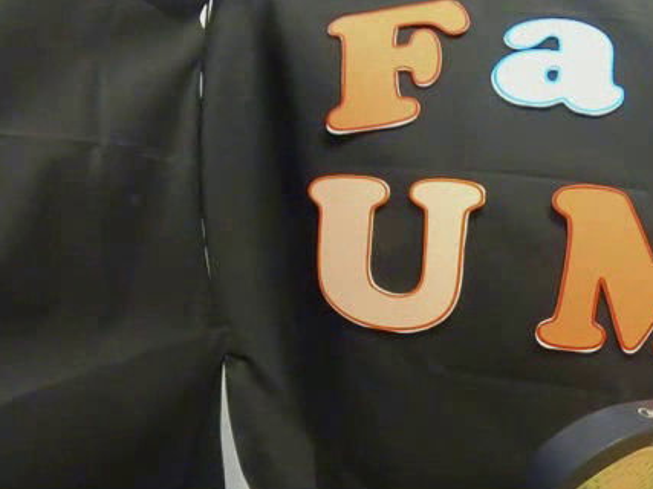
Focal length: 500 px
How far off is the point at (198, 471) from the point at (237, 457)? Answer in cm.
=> ~13.4 centimetres
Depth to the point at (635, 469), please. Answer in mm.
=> Close to 290 millimetres.
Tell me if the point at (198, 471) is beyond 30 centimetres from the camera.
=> yes
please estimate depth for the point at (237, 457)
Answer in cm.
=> The depth is 97.0 centimetres.
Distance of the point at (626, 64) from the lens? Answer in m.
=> The depth is 0.709 metres.
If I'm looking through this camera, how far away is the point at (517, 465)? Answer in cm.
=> 72.3 centimetres, roughly.
